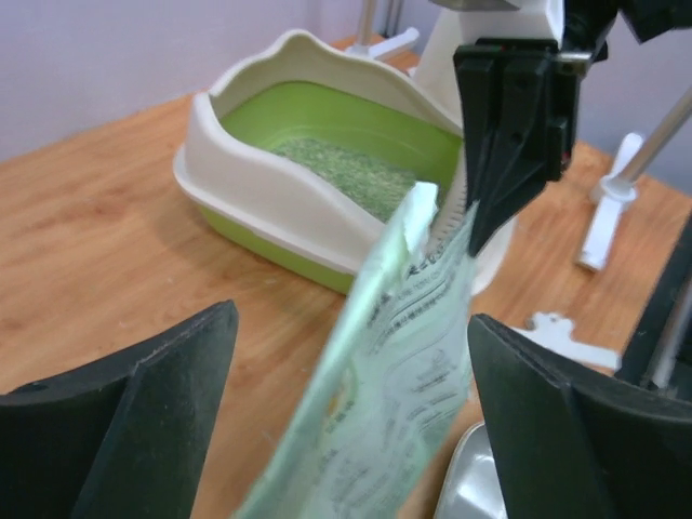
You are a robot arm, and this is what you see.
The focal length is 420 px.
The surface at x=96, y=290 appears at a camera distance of 43.1 cm.
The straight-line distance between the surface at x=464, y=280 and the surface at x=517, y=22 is 15.5 cm.
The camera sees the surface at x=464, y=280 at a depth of 27.9 cm.
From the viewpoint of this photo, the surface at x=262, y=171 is 37.5 cm away.
